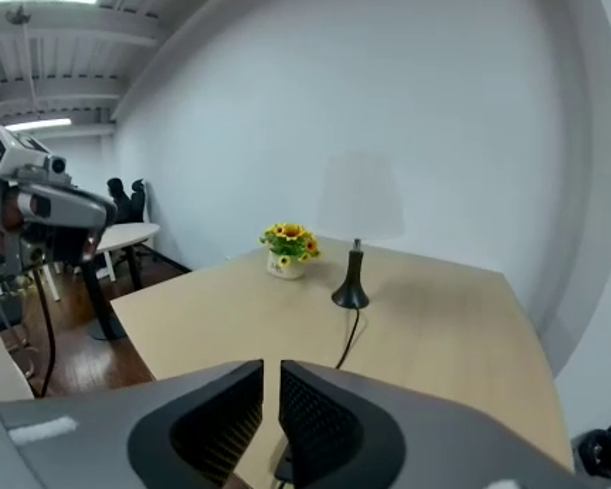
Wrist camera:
How much farther from the camera is the spot at (x=281, y=213) than the lamp at (x=355, y=271) in m?
About 0.76m.

How much farther from the camera is the spot at (x=197, y=220) than the spot at (x=87, y=282) in m?
About 0.83m.

How much farther from the camera is the spot at (x=90, y=172) than the spot at (x=173, y=173) in m?
About 1.31m.

How much farther from the camera is the spot at (x=271, y=122) than the spot at (x=458, y=156) in m?
About 0.42m.

Report the point-to-point distance between the spot at (x=271, y=122) and the spot at (x=197, y=220). In m, please.
About 1.16m.

